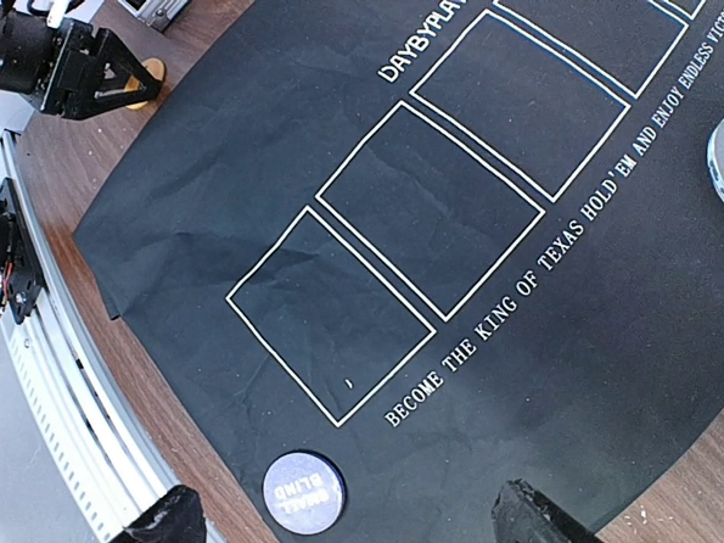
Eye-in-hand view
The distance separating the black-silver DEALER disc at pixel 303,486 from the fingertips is 5.0 in.
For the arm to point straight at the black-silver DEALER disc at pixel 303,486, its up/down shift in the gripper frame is 3.7 in down.
